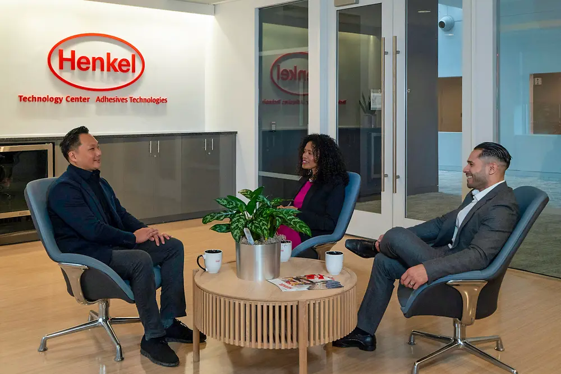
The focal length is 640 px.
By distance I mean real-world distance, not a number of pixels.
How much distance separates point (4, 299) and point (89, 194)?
67.4 inches

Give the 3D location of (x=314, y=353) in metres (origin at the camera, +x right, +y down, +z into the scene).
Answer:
(0.21, 1.02, 3.90)

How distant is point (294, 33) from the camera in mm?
7965

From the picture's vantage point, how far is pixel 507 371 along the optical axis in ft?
11.9

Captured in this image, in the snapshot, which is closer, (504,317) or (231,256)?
(504,317)

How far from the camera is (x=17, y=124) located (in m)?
7.62

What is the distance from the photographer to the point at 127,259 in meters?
3.81

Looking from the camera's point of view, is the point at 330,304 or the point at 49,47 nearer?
the point at 330,304

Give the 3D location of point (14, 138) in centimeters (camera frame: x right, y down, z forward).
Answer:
(-290, -53, 695)

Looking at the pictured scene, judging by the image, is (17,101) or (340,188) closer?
(340,188)

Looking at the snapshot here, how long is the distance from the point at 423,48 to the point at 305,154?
2245mm

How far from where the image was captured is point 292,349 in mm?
3977

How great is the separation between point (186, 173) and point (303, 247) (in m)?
4.20

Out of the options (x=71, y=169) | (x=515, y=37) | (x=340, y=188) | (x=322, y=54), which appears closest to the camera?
(x=71, y=169)

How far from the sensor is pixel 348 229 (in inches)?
295

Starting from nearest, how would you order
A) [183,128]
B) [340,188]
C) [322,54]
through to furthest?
[340,188] → [322,54] → [183,128]

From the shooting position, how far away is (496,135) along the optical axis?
5.95 metres

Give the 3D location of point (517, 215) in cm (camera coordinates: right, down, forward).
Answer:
(133, 16, 358)

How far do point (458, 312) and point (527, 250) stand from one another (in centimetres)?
272

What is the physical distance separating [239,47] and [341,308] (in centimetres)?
594

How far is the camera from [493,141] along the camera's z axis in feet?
19.5

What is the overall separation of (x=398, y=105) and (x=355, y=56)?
0.87m

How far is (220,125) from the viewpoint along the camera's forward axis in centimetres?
916
